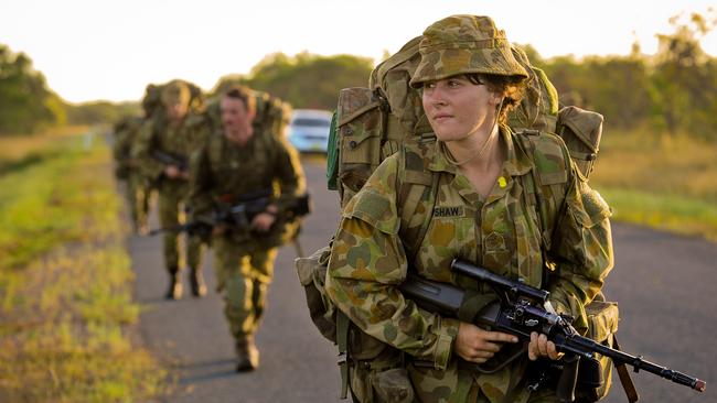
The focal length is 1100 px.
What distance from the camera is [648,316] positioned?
858 centimetres

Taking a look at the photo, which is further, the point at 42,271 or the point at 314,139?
the point at 314,139

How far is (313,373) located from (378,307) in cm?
393

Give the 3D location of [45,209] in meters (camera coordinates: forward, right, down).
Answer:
(21.58, -6.13, 0.16)

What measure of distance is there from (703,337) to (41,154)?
51.3m

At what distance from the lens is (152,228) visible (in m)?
16.9

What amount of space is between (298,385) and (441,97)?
3.96m

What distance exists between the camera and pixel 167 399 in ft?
21.9

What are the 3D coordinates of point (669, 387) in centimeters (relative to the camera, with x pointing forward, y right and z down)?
(653, 184, 110)

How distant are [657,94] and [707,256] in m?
14.5

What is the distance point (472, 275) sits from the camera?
3.41m

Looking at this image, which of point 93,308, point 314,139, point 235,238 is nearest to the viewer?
point 235,238

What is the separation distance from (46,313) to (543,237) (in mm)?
7002

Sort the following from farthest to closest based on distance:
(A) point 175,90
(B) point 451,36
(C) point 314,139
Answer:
1. (C) point 314,139
2. (A) point 175,90
3. (B) point 451,36

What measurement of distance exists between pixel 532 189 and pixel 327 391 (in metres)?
3.58

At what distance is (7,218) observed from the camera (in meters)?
20.5

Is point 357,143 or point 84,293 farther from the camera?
point 84,293

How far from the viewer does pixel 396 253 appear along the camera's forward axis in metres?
3.42

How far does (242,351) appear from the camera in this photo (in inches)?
293

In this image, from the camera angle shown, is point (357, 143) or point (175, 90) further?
point (175, 90)

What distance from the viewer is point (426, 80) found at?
333 centimetres

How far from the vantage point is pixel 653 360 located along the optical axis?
7.27 m

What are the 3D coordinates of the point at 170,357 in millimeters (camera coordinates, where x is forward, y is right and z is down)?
(7910, -1351, 1121)
